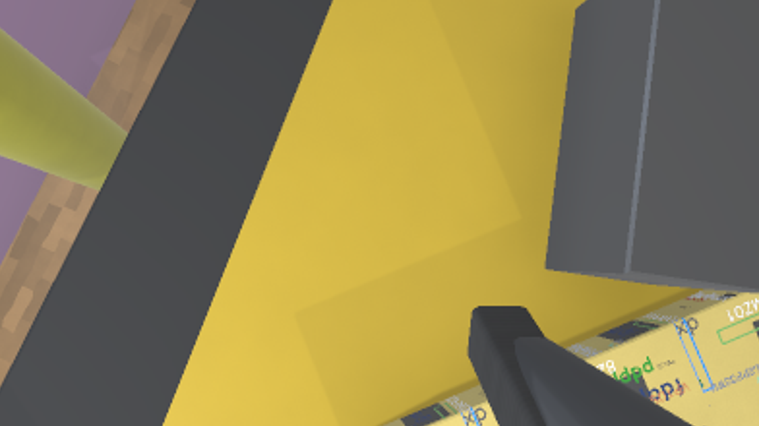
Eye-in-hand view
How far is the box at pixel 678,361 laterally from where the fingertips are?
=> 17.6cm to the right, approximately.
What forward distance along the gripper's pointing direction separates the fingertips from the box at pixel 678,361?
=> 15.2cm forward.
Forward distance along the approach axis, fingertips to the block at pixel 674,121?
=> That'd be 14.5cm.
How far left/right must the TCP travel to sit in line with the block at pixel 674,121?
=> Looks like 15.3cm to the right.
